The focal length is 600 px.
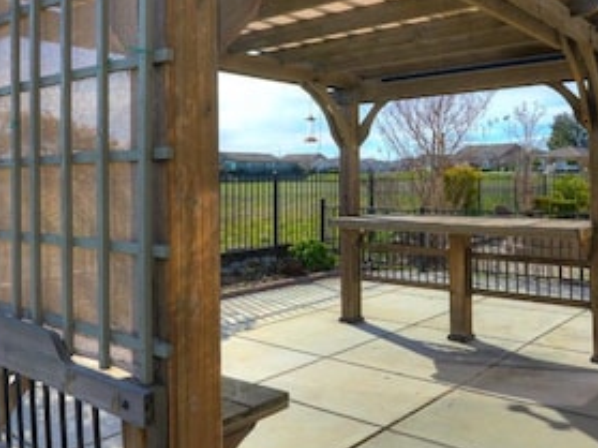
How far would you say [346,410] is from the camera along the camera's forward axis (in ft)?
12.4

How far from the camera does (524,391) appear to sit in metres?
3.91

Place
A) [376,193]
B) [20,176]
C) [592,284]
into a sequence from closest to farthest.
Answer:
1. [20,176]
2. [592,284]
3. [376,193]

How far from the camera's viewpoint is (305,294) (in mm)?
7237

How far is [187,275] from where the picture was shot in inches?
63.3

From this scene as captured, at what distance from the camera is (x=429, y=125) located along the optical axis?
1131 cm

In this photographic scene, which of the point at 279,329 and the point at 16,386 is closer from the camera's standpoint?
the point at 16,386

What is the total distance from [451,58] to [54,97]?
3.90m

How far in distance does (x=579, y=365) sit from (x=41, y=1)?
13.8ft

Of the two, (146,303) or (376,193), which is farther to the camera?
(376,193)

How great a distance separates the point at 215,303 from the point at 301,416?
2.26 metres

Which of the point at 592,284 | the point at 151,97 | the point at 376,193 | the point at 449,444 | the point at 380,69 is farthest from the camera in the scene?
the point at 376,193

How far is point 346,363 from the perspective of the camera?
15.3 ft

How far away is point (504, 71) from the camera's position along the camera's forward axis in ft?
16.2

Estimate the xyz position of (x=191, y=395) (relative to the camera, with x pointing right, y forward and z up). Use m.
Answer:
(-0.26, 1.64, -0.44)

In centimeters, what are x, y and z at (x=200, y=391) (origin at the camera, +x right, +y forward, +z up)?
(-24, 166, -43)

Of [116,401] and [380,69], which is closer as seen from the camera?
[116,401]

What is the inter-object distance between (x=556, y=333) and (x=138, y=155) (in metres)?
4.70

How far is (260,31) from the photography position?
459cm

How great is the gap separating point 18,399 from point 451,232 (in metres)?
3.58

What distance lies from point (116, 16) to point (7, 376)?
4.52ft

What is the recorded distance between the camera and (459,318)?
5166 millimetres

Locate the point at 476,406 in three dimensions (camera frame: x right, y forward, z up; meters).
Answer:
(1.13, 3.73, -1.14)
